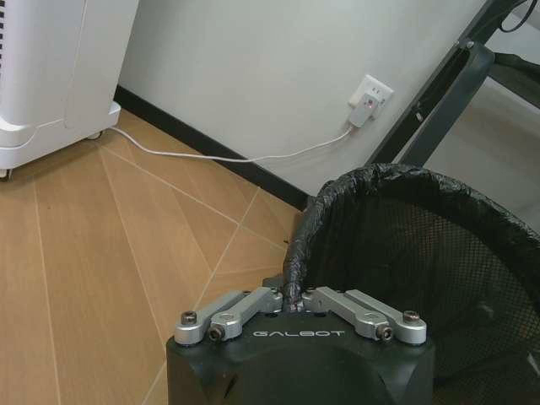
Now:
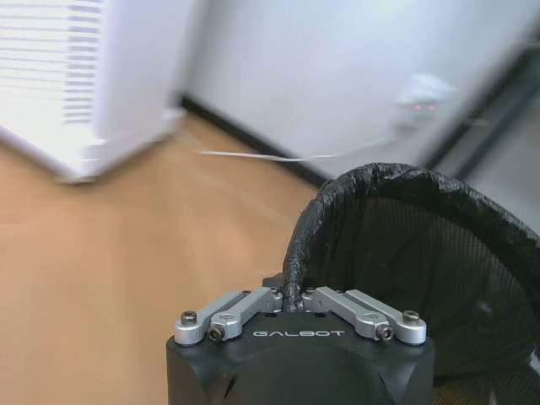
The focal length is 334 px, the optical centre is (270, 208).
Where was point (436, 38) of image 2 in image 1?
[376, 39]
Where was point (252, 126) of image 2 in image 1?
[197, 126]
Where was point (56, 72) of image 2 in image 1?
out of view
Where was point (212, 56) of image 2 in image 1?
[152, 50]
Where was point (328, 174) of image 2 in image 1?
[277, 175]
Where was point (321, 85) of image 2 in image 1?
[268, 83]
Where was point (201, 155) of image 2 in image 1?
[141, 155]
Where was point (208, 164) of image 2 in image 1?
[149, 163]
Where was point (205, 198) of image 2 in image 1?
[145, 198]
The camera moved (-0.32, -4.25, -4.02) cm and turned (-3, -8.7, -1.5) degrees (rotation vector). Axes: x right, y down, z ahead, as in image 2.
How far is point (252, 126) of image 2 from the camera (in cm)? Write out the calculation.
In image 1: (197, 126)
Lens distortion: small
With the camera's turn undone = (197, 126) rotated by (3, 8.7, 1.5) degrees = (251, 108)
Disparity in y = 108 - 126 = -18 px
Pixels from centre = 108 - 208 = -100 px
Depth = (focal length * move down - pixels from centre * move ahead) / disparity = (334 * (-4.25) - (-100) * (-4.02)) / (-18) = (-1419.5 - 402) / (-18) = -1821.5 / (-18) = 101.2 cm
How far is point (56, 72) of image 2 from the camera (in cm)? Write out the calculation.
In image 1: out of view, so can't triangulate
Depth ≈ 50.6 cm
